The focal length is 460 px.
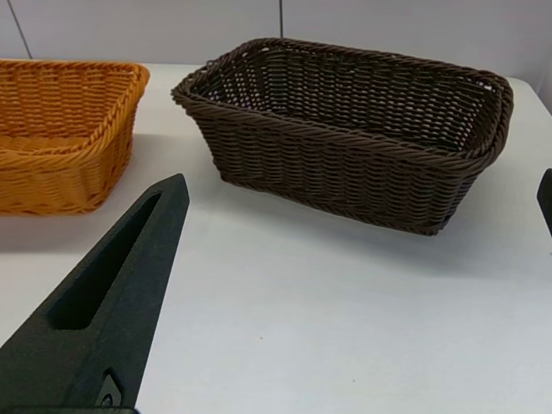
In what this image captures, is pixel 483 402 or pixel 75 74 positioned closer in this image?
pixel 483 402

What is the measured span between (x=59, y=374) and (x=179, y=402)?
0.230m

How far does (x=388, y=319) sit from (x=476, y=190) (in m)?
0.184

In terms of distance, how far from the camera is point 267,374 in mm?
289

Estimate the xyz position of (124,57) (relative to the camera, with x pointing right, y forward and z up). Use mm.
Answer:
(-233, 733, 233)

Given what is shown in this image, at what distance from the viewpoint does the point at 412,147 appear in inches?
12.42

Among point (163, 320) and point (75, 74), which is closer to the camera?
point (163, 320)

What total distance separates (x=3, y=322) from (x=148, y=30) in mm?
498

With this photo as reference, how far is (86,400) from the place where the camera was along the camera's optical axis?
0.234 feet

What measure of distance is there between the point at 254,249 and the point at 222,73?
0.189 metres

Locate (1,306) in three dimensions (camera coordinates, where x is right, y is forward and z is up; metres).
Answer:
(-0.196, 0.348, -0.072)

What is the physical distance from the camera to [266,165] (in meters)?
0.407

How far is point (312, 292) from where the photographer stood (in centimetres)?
33.8

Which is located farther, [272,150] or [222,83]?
[222,83]

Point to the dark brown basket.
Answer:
(355,129)

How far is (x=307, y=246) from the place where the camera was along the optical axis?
0.377 metres

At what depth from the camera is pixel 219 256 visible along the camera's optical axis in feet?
1.230

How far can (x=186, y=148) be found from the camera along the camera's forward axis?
0.512 m
